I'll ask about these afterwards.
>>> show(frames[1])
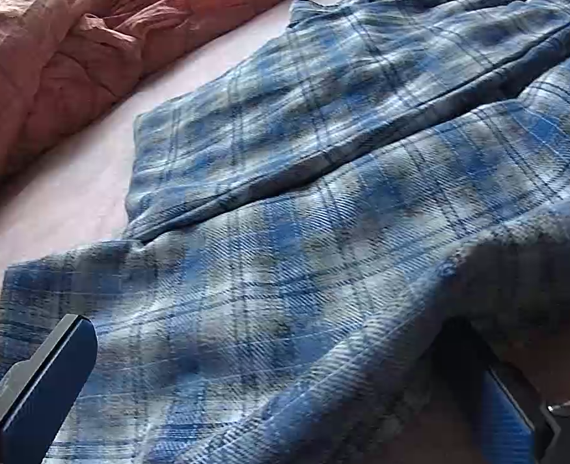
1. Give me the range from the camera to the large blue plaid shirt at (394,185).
Around 164 millimeters
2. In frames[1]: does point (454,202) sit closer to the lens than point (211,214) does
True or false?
True
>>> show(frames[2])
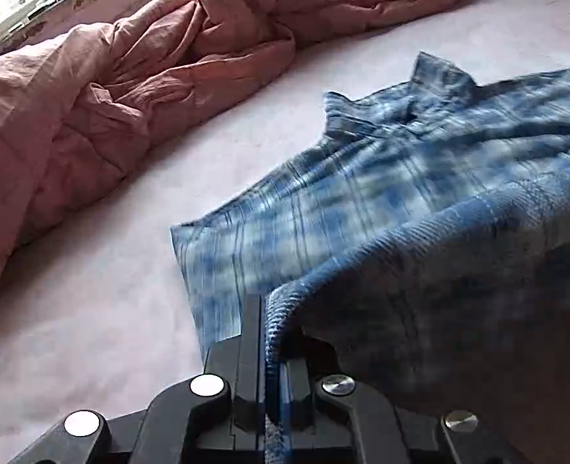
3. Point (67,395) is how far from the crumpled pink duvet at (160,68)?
Around 559 millimeters
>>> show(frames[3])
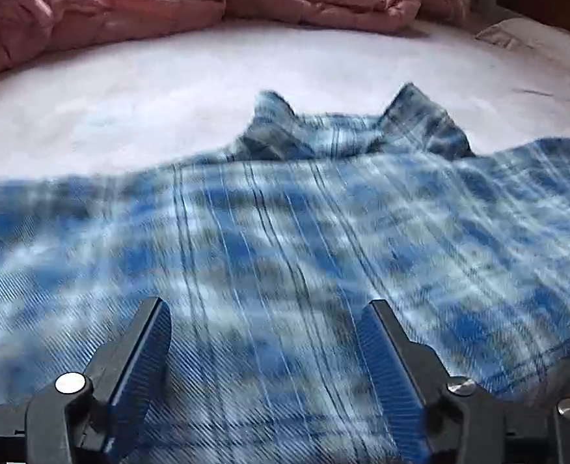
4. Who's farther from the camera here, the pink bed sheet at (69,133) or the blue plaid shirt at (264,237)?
The pink bed sheet
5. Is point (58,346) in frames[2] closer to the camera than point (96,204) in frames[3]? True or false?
False
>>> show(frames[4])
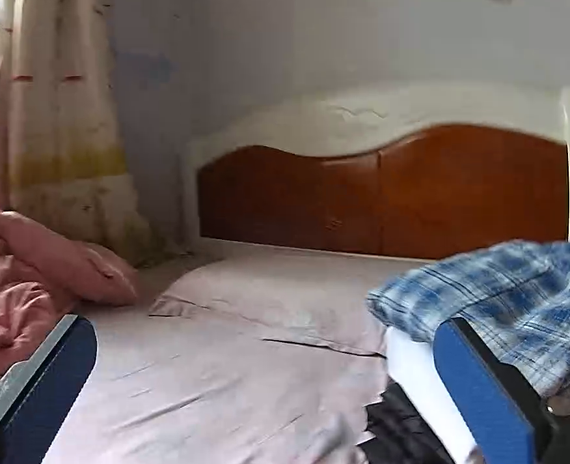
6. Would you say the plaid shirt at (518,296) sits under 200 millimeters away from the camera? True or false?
False
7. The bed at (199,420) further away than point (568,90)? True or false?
False
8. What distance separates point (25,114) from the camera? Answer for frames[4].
Around 993 millimeters
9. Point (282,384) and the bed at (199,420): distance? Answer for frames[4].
Around 148 millimeters
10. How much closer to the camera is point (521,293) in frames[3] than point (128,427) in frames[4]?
316 millimeters
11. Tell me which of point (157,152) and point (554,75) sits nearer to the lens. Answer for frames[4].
Point (554,75)
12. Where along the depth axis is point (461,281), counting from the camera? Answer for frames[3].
Around 176 millimeters
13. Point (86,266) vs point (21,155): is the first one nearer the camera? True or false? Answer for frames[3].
True
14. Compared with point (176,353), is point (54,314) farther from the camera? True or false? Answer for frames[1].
True
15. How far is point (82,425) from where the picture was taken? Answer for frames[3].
Around 69 millimeters
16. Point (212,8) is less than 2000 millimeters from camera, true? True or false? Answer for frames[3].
True
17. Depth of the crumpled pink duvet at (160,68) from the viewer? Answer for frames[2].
Around 645 millimeters
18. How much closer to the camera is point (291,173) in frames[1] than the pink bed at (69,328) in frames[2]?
179 millimeters
